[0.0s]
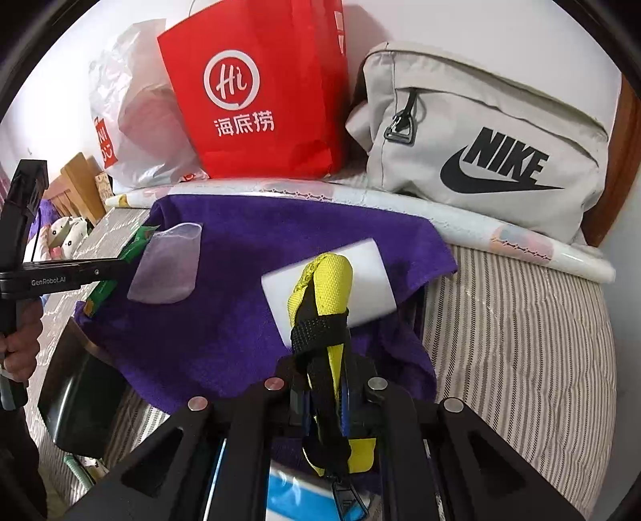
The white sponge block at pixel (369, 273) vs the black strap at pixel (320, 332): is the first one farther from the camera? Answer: yes
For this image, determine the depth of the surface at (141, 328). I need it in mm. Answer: 194 millimeters
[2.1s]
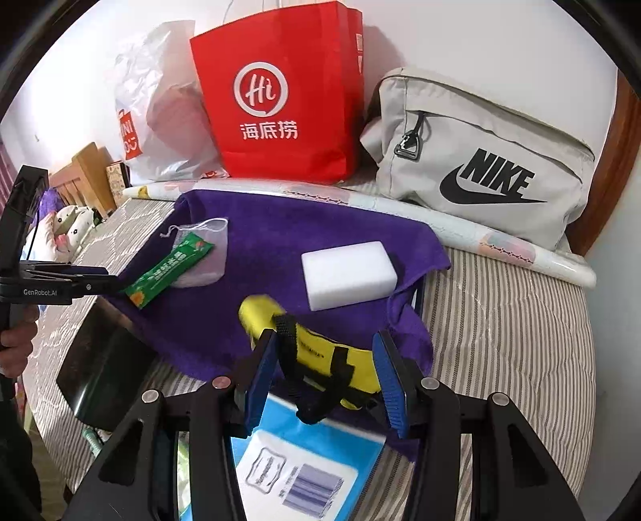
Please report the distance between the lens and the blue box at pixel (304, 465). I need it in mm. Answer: 106 millimeters
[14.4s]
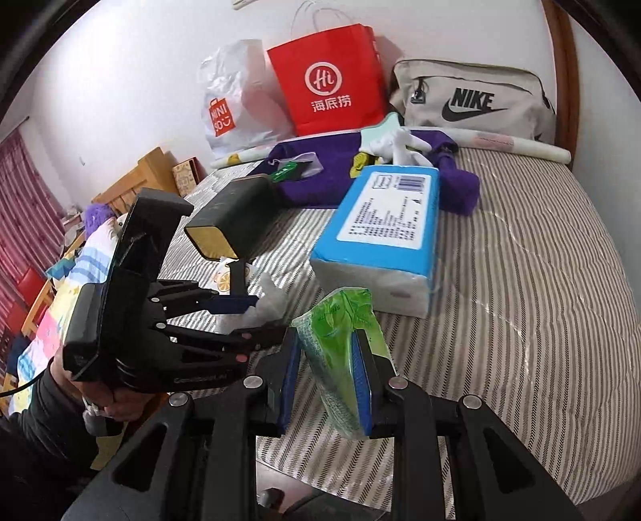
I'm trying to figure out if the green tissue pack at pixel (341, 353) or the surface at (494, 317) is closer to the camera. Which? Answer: the green tissue pack at pixel (341, 353)
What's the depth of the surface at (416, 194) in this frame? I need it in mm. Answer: 204 millimeters
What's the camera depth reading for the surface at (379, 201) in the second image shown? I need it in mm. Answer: 275 millimeters
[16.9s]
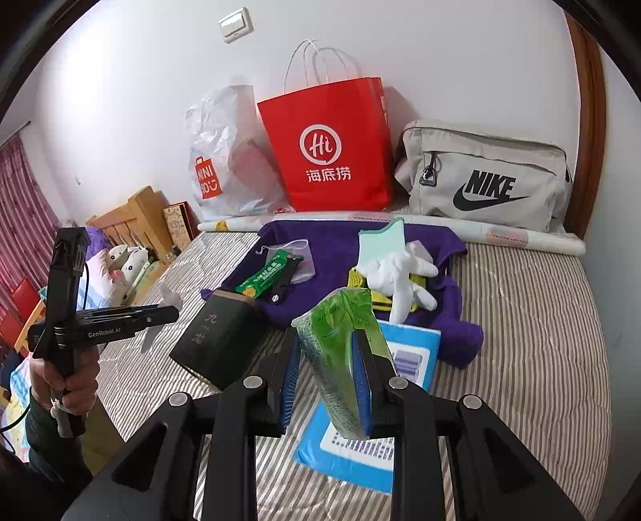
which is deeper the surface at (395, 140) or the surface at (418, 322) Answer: the surface at (395, 140)
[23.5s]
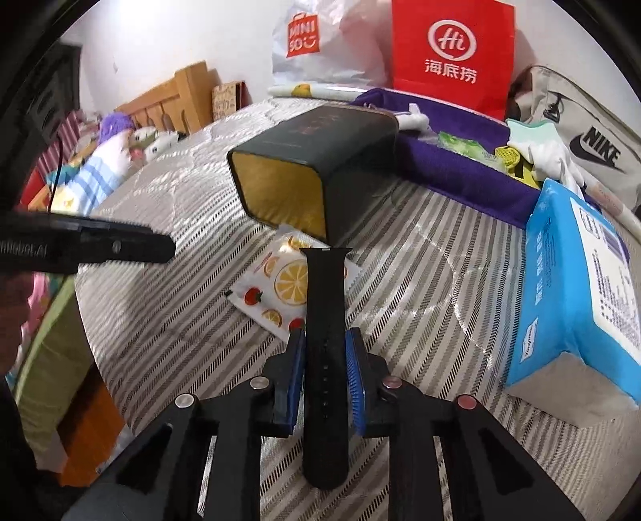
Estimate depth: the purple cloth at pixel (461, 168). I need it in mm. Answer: 172 millimeters
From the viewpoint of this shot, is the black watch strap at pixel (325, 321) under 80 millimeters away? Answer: no
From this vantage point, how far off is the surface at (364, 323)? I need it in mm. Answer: 133 millimeters
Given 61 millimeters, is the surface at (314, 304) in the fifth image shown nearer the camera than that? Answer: no
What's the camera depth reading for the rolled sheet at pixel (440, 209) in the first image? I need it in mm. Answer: 217 millimeters
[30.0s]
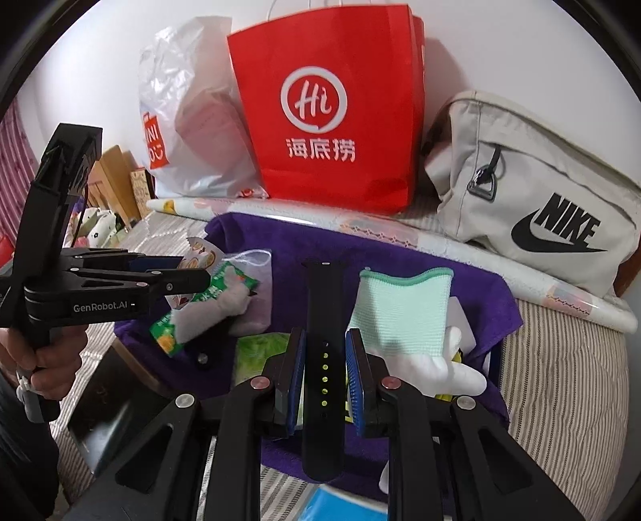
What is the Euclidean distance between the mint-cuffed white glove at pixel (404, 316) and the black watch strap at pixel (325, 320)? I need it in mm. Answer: 54 millimeters
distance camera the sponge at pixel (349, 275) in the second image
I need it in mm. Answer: 216 millimeters
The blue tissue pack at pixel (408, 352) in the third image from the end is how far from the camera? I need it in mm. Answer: 209 millimeters
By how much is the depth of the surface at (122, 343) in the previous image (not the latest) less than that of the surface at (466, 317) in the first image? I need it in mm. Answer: 57 millimeters
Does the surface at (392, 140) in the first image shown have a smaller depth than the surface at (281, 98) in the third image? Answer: yes
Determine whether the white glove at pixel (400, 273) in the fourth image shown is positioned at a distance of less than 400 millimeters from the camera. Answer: yes
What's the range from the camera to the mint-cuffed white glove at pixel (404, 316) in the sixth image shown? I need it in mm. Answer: 149 millimeters
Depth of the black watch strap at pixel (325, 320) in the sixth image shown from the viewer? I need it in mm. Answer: 129 millimeters
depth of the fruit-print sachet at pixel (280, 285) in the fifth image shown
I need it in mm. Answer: 148 millimeters
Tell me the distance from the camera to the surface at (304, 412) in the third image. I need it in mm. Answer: 166 millimeters
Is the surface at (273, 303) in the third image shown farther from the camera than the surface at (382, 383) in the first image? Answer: yes
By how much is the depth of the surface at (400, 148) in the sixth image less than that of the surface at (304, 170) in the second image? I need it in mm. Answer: 104 millimeters
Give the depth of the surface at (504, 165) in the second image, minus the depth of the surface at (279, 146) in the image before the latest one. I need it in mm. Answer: 76 millimeters
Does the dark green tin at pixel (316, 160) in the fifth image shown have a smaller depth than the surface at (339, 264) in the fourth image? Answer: yes
